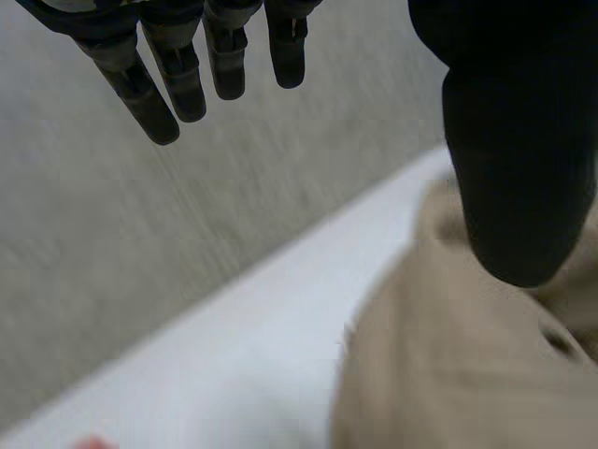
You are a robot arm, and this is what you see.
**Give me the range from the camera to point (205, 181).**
approx. 0.667 m

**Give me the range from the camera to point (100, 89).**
approx. 0.567 m

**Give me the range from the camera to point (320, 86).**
approx. 0.775 m

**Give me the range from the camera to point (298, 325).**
approx. 0.528 m

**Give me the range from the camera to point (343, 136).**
approx. 0.816 m

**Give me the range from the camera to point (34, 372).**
approx. 0.559 m

